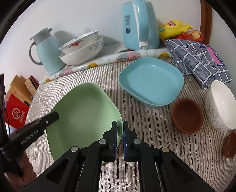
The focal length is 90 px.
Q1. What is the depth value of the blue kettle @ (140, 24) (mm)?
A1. Estimated at 174 millimeters.

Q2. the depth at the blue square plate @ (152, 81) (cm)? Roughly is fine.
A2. Looks like 21 centimeters.

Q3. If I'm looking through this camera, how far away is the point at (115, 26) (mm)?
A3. It's about 322 millimeters away.

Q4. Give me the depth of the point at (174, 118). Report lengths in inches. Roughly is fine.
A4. Around 5 inches.

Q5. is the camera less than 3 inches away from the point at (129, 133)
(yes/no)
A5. No

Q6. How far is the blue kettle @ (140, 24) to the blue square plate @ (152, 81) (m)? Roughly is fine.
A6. Close to 0.16 meters.

